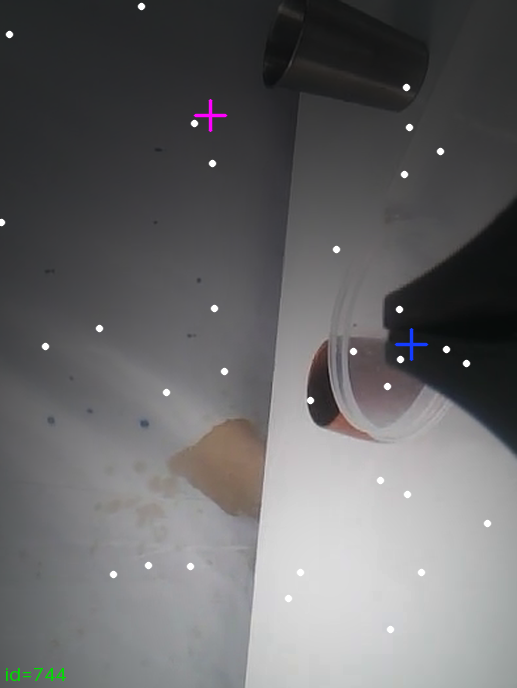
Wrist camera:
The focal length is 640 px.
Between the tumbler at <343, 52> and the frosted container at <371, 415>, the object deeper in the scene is the tumbler.
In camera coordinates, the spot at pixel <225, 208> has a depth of 77 centimetres.
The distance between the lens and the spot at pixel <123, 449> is 69 centimetres.
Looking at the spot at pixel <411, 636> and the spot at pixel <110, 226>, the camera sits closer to the spot at pixel <411, 636>.
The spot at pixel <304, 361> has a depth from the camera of 66 centimetres.
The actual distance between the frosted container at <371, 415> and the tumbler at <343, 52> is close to 33 centimetres.
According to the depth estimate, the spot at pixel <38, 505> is 65 centimetres from the camera.
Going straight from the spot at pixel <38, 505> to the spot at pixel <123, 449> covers 10 centimetres.
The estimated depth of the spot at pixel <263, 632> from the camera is 65 centimetres.
